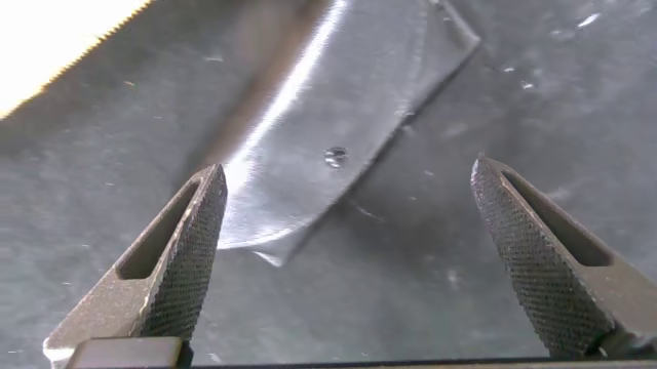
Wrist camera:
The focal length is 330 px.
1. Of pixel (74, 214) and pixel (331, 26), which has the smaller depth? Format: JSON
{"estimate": "pixel (331, 26)"}
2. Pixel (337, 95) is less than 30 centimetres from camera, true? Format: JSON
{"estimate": true}
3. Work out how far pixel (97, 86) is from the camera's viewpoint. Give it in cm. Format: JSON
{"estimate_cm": 17.1}
